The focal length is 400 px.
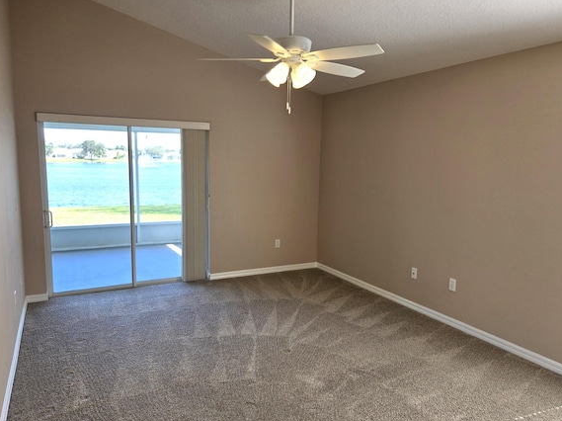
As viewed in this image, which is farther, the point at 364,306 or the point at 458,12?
the point at 364,306

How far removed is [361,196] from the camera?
5.14m

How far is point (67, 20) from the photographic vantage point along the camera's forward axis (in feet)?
13.9

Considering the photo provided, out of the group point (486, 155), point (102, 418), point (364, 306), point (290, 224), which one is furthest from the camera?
point (290, 224)

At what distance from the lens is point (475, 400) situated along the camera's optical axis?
275 centimetres

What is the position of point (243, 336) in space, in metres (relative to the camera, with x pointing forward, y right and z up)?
(3.66, -0.35, -1.16)

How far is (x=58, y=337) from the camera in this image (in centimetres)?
354

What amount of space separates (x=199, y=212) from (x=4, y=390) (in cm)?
307

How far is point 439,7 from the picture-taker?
2.90 metres

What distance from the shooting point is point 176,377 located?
9.66 feet

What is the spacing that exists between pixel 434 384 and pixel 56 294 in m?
4.09

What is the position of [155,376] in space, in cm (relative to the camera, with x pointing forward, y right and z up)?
(295, -94, -124)

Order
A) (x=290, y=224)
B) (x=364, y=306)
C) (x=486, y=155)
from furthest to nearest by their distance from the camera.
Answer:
(x=290, y=224)
(x=364, y=306)
(x=486, y=155)

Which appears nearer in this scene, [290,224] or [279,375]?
[279,375]

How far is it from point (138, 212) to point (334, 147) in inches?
143

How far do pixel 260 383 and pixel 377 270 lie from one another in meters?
2.52

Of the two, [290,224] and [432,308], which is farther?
[290,224]

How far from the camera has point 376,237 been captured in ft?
16.2

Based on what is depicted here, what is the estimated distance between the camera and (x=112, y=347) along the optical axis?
3.39 metres

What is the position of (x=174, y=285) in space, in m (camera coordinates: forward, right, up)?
(5.12, -1.38, -0.96)

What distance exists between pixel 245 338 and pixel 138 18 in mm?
3699

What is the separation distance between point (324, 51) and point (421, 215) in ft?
8.35

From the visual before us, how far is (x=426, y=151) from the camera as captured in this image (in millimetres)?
4224
